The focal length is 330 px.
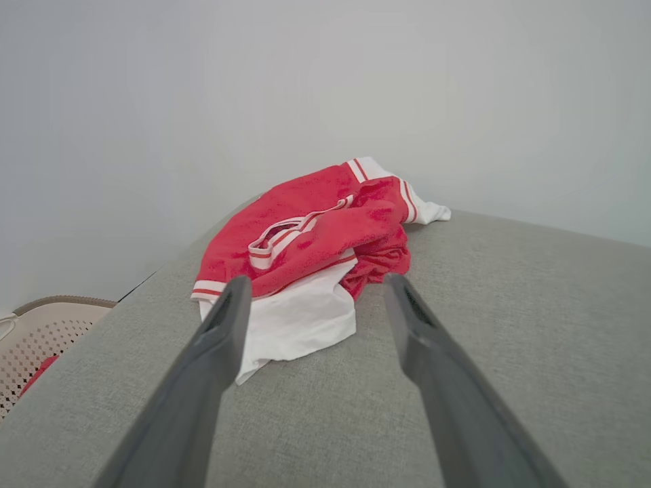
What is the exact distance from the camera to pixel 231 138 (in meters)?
0.650

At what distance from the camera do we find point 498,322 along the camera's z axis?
28.6 cm

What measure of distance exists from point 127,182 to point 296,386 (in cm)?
67.9

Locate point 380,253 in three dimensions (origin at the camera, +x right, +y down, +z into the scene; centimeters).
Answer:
(5.0, 0.8, 31.2)

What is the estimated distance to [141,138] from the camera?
671 mm

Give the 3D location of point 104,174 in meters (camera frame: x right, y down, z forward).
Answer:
(-0.465, -0.146, 0.681)

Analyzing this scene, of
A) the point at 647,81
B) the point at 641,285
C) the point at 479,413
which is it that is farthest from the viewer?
the point at 647,81

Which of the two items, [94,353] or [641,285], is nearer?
[94,353]

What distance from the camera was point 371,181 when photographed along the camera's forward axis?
38.1 cm

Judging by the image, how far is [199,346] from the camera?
0.080 m

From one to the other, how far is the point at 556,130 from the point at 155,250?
866mm

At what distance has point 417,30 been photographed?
49.0cm

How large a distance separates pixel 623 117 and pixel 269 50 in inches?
21.89

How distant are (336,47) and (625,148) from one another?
1.551 ft

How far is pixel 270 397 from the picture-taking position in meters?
0.231

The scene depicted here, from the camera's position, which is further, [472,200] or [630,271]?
[472,200]

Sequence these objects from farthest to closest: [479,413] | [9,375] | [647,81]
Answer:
[9,375], [647,81], [479,413]

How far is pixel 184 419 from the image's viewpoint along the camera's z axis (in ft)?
0.210

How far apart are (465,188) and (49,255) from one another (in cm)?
81.0

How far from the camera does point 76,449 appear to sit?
7.80 inches

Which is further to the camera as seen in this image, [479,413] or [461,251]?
[461,251]

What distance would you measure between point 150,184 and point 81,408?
617mm

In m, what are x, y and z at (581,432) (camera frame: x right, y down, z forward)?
(0.163, 0.121, 0.213)
